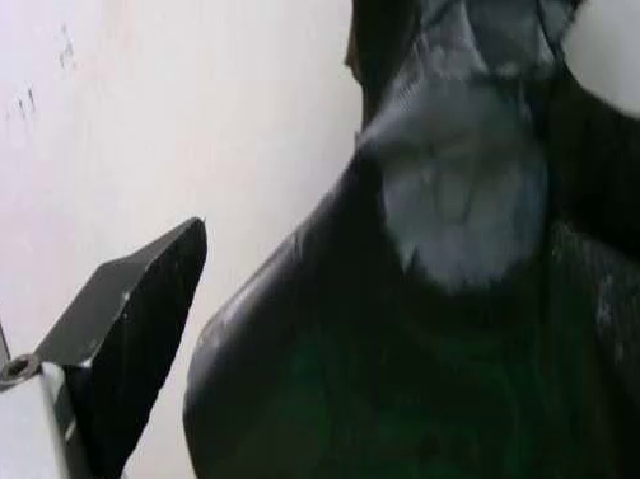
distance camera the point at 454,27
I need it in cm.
about 12.0 centimetres
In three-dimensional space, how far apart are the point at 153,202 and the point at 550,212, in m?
about 0.284 metres
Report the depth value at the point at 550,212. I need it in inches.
about 4.5 inches
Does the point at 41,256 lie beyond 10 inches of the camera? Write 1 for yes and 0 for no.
1
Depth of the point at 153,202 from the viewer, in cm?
about 32.2 centimetres
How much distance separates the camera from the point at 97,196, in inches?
about 14.7 inches
